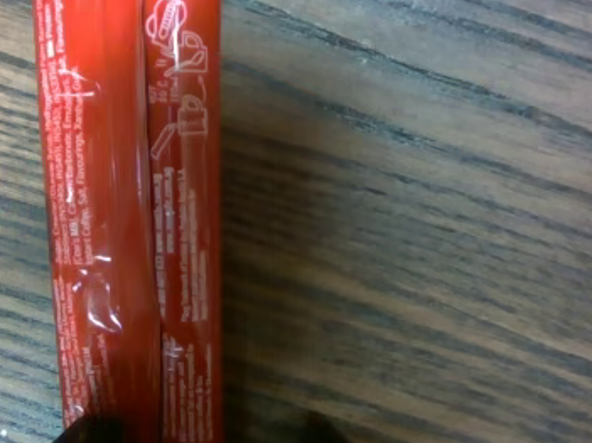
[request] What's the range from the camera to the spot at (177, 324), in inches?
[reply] 3.4 inches
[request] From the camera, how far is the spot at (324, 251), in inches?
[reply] 3.7 inches
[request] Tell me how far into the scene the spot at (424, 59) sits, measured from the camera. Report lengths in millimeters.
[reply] 90 millimeters
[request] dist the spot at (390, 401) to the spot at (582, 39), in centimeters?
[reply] 6.5 centimeters
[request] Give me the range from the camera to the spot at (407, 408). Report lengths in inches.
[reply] 3.8 inches
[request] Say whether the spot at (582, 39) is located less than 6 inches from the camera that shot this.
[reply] yes
